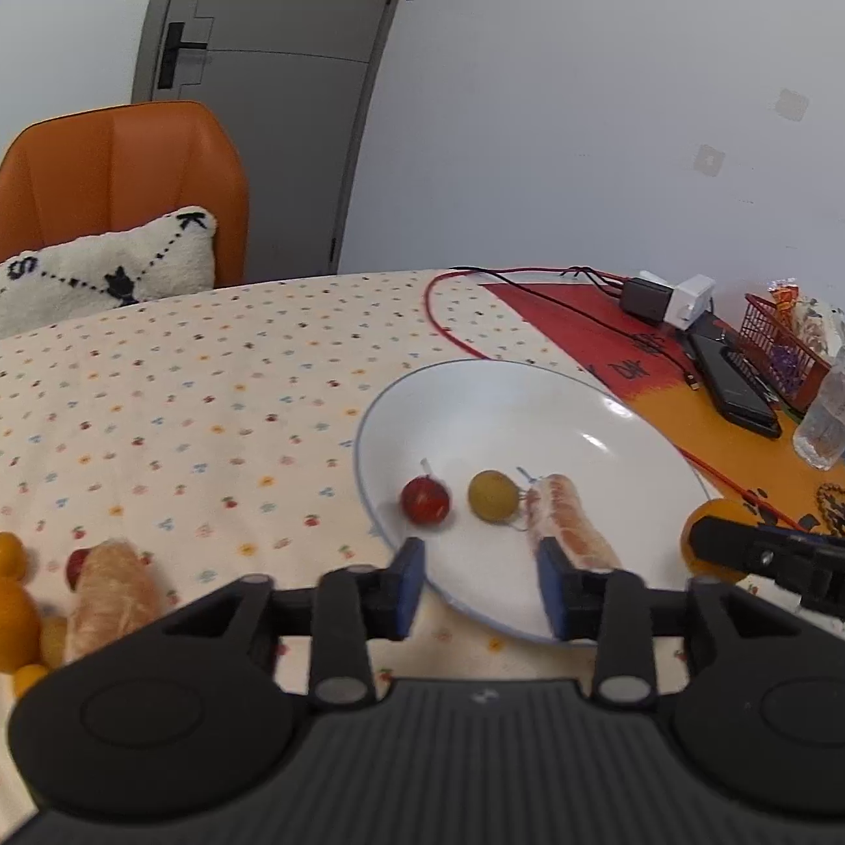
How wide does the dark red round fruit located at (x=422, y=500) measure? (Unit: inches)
1.0 inches
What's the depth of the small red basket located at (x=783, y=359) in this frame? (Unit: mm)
567 millimetres
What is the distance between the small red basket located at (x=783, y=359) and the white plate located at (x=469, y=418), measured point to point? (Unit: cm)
50.5 centimetres
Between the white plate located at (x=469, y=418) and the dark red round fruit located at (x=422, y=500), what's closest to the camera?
The dark red round fruit
